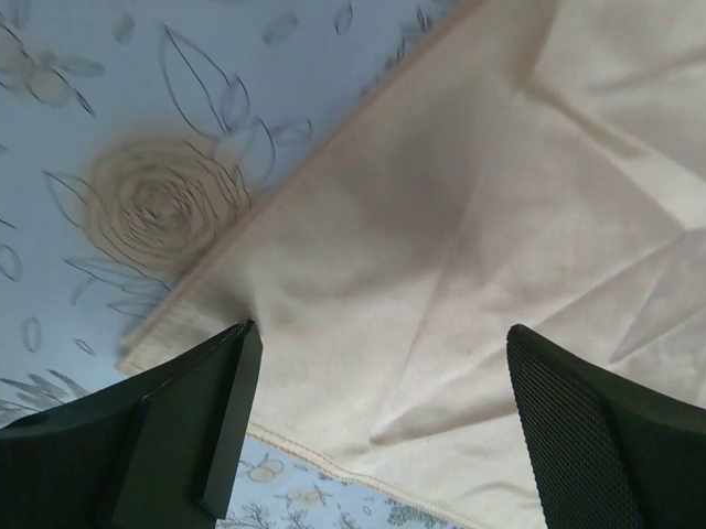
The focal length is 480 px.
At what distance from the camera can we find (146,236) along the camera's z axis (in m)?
0.133

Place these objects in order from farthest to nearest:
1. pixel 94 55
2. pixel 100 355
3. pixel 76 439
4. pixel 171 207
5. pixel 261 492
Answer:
pixel 261 492 → pixel 100 355 → pixel 171 207 → pixel 94 55 → pixel 76 439

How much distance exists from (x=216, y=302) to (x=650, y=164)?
147 mm

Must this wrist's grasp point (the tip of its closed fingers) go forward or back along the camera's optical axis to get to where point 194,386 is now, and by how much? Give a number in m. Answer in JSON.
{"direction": "back", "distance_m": 0.047}

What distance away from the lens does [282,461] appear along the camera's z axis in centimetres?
19.6

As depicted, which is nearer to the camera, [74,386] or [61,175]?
[61,175]

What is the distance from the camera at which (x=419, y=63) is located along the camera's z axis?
0.121 meters

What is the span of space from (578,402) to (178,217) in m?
0.108

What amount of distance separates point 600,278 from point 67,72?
6.95 inches

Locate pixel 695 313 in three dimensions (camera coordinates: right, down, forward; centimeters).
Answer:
(15.1, 2.2, 19.6)

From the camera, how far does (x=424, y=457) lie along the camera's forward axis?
21.3 cm

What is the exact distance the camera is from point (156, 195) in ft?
0.419

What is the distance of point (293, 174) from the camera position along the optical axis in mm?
131

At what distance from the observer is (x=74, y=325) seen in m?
0.144

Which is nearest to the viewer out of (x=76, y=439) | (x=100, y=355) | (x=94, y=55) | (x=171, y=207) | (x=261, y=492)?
(x=76, y=439)

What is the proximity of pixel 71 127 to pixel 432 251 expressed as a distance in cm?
10.3

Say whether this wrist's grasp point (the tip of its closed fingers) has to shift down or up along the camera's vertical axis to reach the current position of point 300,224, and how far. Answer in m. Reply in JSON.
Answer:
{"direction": "up", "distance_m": 0.032}

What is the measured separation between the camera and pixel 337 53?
117mm

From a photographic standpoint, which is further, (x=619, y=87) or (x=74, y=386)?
(x=74, y=386)

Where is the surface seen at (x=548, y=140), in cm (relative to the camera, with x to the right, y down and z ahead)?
(5.9, -3.7, 13.9)

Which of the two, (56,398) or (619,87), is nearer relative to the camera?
(619,87)

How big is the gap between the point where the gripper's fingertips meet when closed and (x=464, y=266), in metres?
0.036

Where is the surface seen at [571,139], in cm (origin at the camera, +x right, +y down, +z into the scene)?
(6.7, -3.8, 14.0)

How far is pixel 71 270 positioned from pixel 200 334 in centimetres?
4.0

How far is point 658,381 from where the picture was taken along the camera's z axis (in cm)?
21.9

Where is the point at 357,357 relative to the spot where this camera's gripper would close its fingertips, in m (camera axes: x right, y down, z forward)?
(-0.007, 0.013, 0.023)

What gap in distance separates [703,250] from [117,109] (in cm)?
20.5
